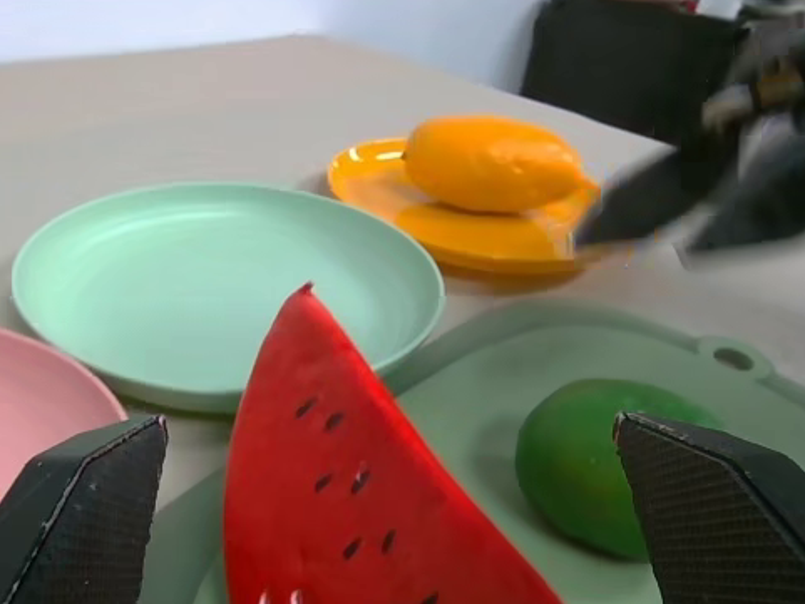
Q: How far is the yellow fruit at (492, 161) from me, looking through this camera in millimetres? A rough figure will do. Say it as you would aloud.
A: Four hundred five millimetres.
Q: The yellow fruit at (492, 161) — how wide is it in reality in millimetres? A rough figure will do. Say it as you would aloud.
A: Sixty millimetres.
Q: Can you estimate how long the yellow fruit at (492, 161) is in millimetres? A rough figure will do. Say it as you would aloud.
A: One hundred eleven millimetres.
